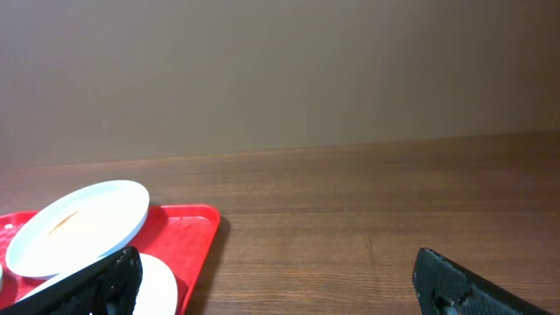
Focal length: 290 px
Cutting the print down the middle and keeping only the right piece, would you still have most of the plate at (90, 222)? no
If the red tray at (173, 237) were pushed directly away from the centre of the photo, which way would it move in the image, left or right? left
